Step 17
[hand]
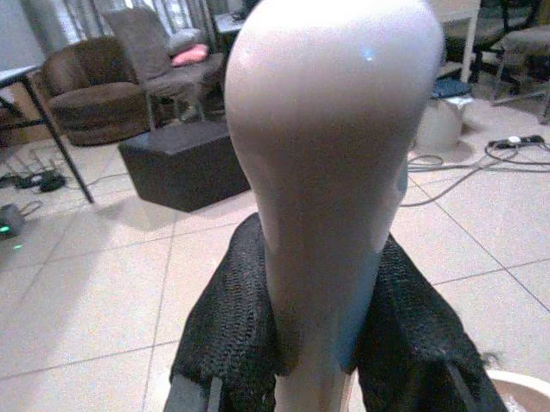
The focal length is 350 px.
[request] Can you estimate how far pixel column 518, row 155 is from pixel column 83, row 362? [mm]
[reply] That's roughly 1751 millimeters.
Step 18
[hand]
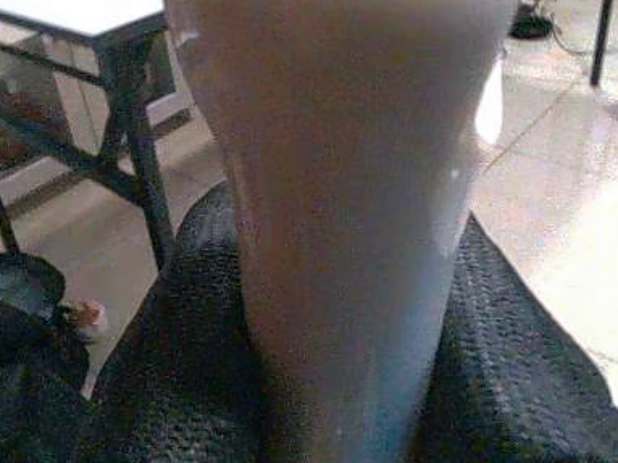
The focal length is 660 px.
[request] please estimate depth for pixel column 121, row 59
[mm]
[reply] It's 611 millimeters away.
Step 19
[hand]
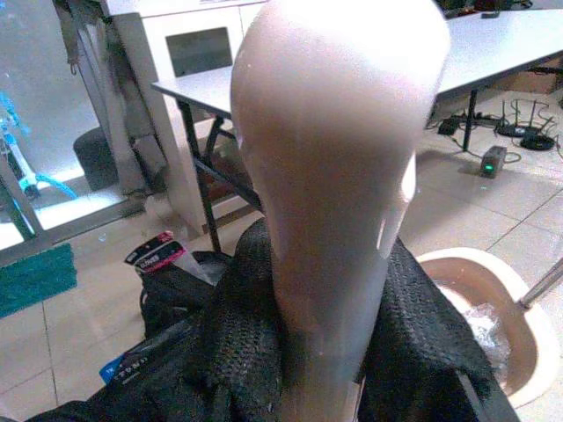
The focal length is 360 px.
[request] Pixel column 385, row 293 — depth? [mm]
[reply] About 65 millimeters from the camera.
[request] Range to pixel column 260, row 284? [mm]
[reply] The camera is 66 millimeters from pixel column 260, row 284.
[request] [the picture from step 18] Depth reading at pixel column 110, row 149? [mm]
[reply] 788 millimeters.
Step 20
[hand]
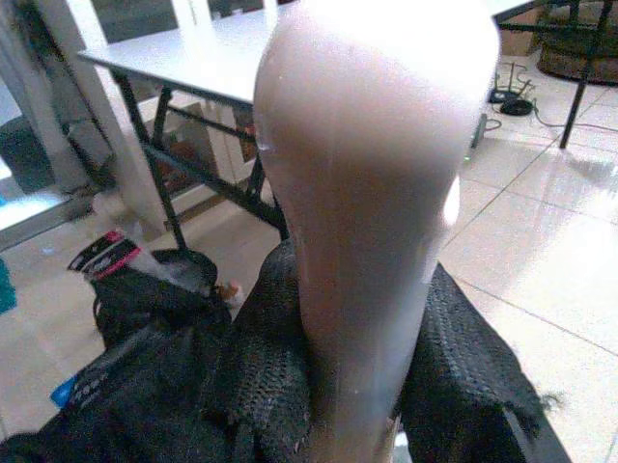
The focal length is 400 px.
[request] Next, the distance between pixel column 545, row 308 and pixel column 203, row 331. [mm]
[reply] ~808 millimeters
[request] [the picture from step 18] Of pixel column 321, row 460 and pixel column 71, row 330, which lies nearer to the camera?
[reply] That's pixel column 321, row 460.
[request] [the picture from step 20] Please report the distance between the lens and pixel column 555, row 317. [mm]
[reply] Somewhere near 943 millimeters.
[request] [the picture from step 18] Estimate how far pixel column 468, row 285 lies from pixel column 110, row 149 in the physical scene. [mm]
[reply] About 768 millimeters, straight-line.
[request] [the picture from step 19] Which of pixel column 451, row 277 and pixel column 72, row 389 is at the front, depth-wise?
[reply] It looks like pixel column 451, row 277 is nearer.
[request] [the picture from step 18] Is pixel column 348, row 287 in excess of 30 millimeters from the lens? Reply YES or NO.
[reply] YES
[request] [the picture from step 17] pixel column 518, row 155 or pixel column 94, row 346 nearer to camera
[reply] The closer one is pixel column 94, row 346.
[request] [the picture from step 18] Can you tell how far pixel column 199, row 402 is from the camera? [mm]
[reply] The depth is 62 millimeters.
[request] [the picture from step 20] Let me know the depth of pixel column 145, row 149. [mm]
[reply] I'd estimate 946 millimeters.
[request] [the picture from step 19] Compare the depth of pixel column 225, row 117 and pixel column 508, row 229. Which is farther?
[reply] It would be pixel column 508, row 229.
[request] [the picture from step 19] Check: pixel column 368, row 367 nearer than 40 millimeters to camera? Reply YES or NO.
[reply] NO
